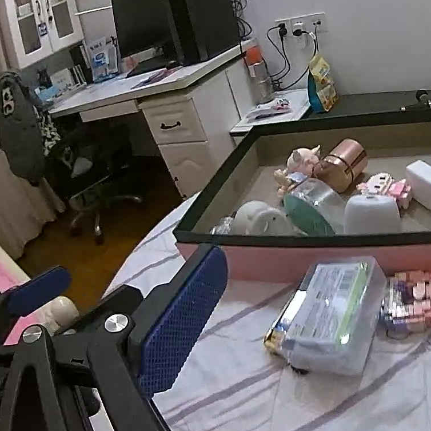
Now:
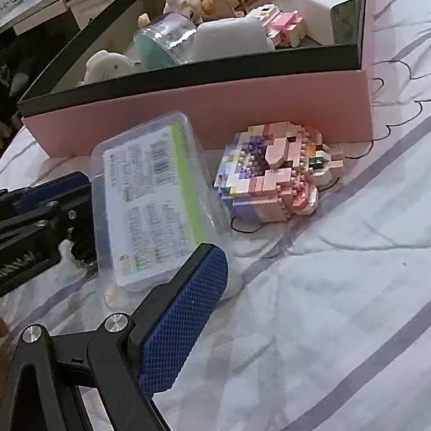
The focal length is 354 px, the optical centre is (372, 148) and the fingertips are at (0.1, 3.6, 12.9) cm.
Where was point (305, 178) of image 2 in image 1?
out of view
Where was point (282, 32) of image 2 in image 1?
[397, 199]
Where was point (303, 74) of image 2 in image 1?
out of view
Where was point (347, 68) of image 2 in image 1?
out of view
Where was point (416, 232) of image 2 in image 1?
out of view
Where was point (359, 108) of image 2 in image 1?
out of view
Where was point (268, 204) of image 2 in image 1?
[416, 322]
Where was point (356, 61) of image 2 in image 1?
out of view
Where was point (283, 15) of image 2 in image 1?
[396, 183]
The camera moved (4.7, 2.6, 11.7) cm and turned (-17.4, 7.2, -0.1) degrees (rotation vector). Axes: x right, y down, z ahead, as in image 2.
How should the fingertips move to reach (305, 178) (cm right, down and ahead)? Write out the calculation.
In image 1: out of view, so can't triangulate
Depth by eye ≈ 16.2 cm
Right of the camera = (x - centre x) · depth / focal length = (305 - 372) · 16.2 / 354 = -3.1 cm
Down from the camera = (y - centre y) · depth / focal length = (178 - 148) · 16.2 / 354 = 1.4 cm
Offset = (right, down, depth) - fingertips = (-3.1, 1.4, 16.2) - (0.1, 3.6, 12.9) = (-3.2, -2.2, 3.3) cm
Is that point where the fingertips would close? no
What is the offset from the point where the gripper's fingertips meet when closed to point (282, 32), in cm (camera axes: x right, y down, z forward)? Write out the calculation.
In image 1: (397, 199)
Lens distortion: too large to triangulate
Depth by eye ≈ 24.7 cm
Right of the camera ≈ -6.7 cm
Down from the camera ≈ -8.6 cm
Offset = (right, down, depth) - fingertips = (-6.7, -8.6, 24.7) - (0.1, 3.6, 12.9) = (-6.8, -12.2, 11.8) cm
Is that point where the fingertips would close? no
